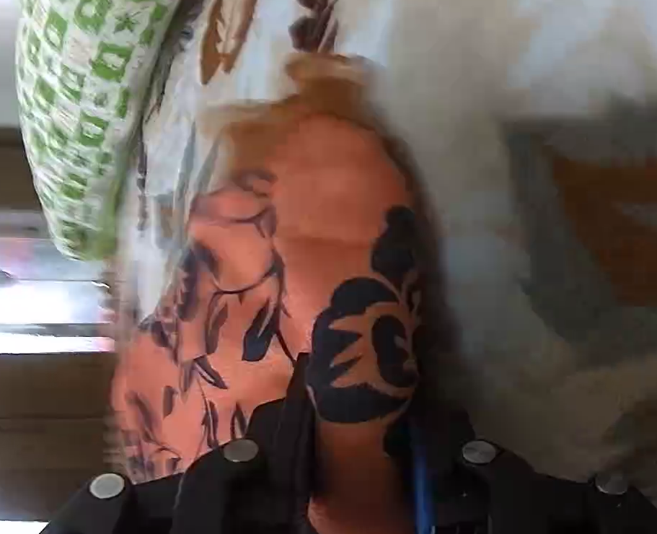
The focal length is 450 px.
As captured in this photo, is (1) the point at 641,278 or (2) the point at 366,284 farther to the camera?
(2) the point at 366,284

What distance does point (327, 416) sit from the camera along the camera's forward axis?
95 millimetres

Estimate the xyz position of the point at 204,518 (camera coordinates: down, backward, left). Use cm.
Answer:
(4.2, -6.4, 2.1)

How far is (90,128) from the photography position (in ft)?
1.343

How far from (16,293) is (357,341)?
1101mm

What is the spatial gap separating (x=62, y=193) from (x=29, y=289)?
0.602m

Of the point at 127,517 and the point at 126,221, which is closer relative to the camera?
the point at 127,517

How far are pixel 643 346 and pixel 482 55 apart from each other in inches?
3.60

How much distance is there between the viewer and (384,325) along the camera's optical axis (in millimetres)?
102

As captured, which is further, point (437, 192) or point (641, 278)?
point (437, 192)

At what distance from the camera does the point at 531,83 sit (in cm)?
10.2

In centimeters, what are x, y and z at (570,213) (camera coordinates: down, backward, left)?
(-1.2, -9.2, -5.6)

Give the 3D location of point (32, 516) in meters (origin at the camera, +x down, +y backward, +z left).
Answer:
(0.597, -0.763, 0.711)

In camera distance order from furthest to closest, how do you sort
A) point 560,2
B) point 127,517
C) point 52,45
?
point 52,45, point 560,2, point 127,517

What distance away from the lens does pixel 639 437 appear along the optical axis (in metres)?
0.073

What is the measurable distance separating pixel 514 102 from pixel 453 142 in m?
0.023

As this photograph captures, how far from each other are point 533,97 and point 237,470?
11.0 cm

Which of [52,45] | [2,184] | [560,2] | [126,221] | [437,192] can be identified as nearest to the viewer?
[560,2]

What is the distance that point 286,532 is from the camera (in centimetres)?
7.0

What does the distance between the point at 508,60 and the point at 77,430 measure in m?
1.120

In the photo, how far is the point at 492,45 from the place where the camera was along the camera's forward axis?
0.112m

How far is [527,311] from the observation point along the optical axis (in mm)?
101

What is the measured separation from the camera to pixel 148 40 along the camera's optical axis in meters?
0.335
